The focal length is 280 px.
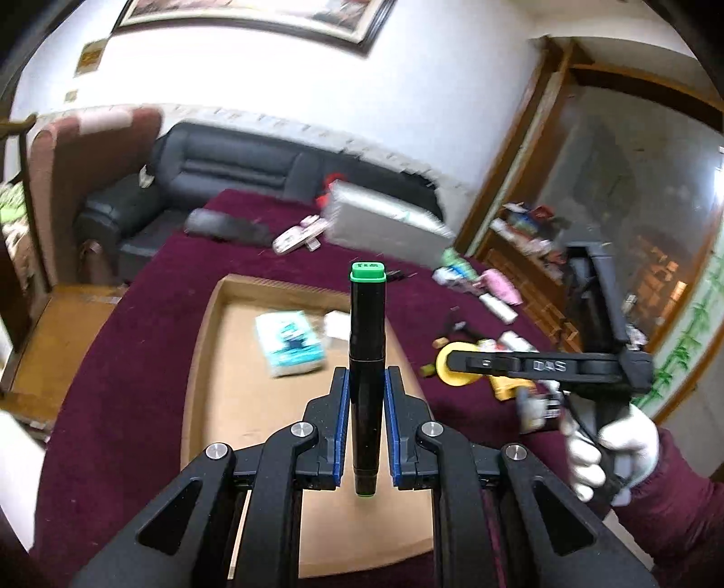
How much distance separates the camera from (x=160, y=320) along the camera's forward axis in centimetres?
23.8

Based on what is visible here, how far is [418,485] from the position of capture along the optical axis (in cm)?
6.5

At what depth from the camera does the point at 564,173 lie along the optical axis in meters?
1.217

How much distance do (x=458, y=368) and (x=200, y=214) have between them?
475 mm

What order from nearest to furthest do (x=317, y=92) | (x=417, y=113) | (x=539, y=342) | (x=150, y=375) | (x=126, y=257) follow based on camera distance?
(x=150, y=375), (x=539, y=342), (x=126, y=257), (x=317, y=92), (x=417, y=113)

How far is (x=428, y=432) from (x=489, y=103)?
223.2 centimetres

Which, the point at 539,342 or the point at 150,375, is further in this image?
the point at 539,342

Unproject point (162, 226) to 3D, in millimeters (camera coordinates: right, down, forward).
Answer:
(-920, -359, 990)

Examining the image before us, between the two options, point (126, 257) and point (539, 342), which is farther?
point (126, 257)

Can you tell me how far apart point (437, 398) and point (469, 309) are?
0.310 metres

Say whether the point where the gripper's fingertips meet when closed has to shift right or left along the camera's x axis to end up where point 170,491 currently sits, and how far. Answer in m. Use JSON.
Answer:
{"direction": "left", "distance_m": 0.049}

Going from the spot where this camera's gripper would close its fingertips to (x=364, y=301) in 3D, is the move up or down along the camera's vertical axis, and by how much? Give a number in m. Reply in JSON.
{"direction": "up", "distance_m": 0.036}

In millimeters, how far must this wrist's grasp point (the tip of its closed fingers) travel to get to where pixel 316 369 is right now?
164

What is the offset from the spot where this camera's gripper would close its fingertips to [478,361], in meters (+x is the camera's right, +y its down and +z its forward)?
(0.097, 0.013, 0.086)

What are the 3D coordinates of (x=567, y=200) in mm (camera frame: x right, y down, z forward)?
(1197, -616, 1215)

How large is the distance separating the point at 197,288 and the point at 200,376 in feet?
0.511

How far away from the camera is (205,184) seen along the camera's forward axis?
116.1 centimetres

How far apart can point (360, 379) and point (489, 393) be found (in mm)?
338

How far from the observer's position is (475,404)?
1.105ft

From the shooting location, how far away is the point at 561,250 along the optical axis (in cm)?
120.4

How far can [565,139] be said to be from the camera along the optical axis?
1.168 metres

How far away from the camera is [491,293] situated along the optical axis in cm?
71.3

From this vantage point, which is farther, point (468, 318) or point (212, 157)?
point (212, 157)

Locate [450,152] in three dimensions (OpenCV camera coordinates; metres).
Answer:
(0.620, -1.088, 1.697)

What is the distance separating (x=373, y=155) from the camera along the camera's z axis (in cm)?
162.8

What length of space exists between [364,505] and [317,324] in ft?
0.708

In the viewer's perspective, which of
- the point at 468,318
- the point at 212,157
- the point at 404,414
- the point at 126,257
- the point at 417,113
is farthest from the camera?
the point at 417,113
